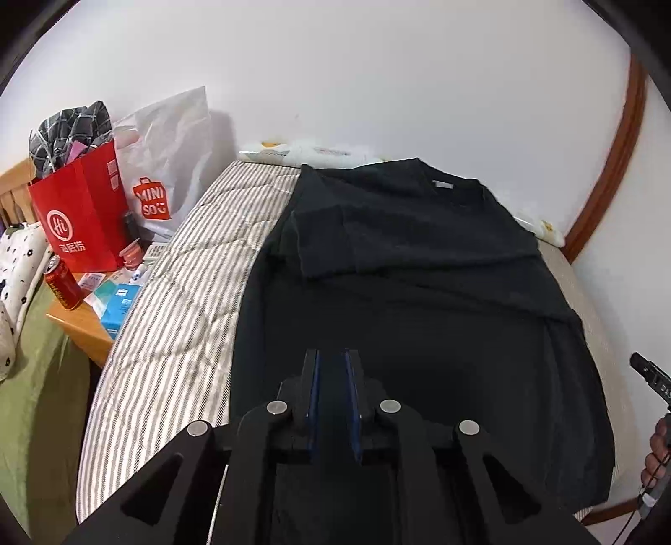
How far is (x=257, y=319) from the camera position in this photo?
216 millimetres

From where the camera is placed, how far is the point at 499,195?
507mm

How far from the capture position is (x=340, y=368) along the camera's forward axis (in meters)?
0.206

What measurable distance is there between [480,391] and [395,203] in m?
0.309

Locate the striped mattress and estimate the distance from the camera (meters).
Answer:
(176, 293), 0.233 meters

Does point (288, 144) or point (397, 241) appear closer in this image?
point (397, 241)

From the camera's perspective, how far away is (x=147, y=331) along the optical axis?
198 mm

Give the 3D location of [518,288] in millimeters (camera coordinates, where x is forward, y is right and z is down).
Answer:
(312, 278, -2)

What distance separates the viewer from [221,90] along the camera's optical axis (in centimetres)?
36.9

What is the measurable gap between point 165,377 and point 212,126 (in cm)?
49.2

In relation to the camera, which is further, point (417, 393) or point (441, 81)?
point (441, 81)

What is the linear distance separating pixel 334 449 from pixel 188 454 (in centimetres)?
13.3

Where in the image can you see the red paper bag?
[79, 218]

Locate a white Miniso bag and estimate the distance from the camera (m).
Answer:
(167, 167), 0.361 m

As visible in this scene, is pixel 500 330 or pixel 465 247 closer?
pixel 500 330

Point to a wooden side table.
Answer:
[84, 327]

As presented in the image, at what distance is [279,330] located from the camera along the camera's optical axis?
0.722 feet

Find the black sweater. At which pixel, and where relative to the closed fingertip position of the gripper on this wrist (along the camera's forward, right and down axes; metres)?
[419, 268], offset (0.152, 0.100, -0.059)

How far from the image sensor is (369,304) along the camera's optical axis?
0.256 metres

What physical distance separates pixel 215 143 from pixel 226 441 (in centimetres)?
53.1

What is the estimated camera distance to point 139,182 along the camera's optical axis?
1.218ft

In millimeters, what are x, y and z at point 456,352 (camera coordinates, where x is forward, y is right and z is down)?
(234, 126, 63)
